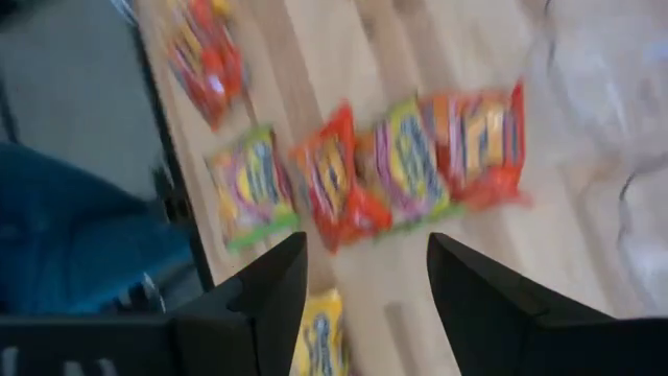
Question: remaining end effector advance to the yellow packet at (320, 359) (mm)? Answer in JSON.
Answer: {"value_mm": 196}

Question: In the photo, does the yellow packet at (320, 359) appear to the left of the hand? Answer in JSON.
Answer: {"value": true}

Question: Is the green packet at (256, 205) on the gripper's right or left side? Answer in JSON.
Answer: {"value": "left"}

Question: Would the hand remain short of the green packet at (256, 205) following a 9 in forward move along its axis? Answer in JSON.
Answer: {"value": true}

